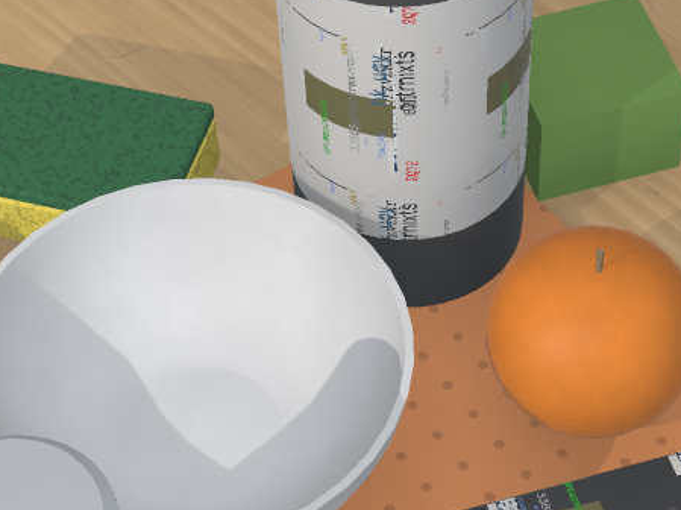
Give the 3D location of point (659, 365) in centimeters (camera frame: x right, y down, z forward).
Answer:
(10.6, 3.7, 66.5)

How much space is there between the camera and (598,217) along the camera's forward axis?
2.541 ft

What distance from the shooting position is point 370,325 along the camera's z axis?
70.3 cm

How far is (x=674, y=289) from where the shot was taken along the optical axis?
0.673 meters

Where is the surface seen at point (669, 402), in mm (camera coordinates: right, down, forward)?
(113, 51, 680)

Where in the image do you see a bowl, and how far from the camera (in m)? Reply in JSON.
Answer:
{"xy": [194, 362], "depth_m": 0.732}

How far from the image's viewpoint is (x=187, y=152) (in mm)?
761

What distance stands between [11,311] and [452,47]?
186 millimetres

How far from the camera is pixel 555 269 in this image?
67.2 centimetres

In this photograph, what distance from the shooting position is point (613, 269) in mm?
669

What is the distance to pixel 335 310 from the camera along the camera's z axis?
717 mm

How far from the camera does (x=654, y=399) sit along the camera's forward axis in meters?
0.671

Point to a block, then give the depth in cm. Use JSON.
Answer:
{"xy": [601, 99], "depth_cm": 75.4}
